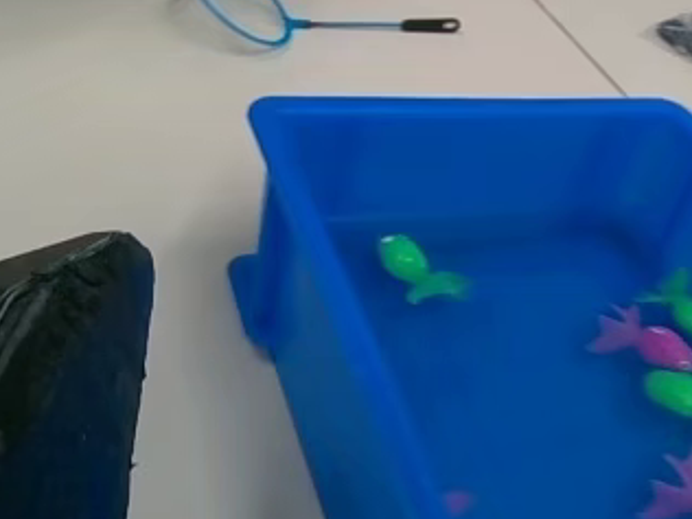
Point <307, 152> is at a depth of 30 centimetres.
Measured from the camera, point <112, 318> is 9 centimetres away.
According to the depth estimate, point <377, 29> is 54 centimetres from the camera.
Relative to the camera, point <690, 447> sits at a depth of 31 centimetres.
